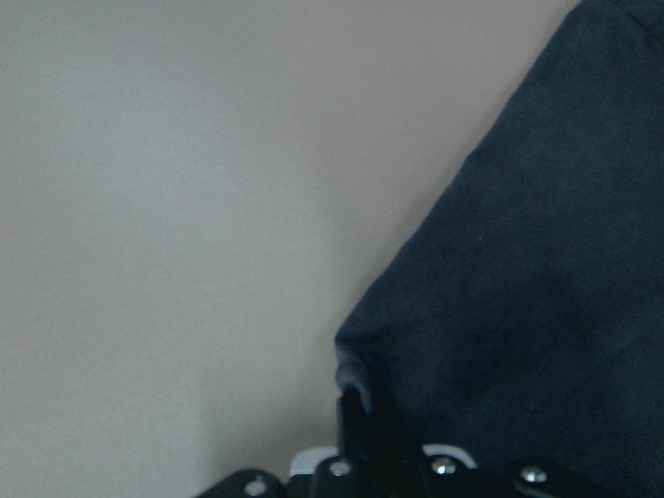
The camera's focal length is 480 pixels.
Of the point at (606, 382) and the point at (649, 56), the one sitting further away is the point at (649, 56).
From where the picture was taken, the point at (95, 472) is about 5.9 inches away.
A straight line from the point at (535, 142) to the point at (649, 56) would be 3.3 inches long.
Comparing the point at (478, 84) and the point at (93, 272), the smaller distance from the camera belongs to the point at (93, 272).
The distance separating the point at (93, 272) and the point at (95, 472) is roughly 2.6 inches.
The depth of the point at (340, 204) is 7.5 inches.
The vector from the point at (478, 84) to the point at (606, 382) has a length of 5.4 inches.
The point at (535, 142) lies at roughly 8.5 inches from the camera.
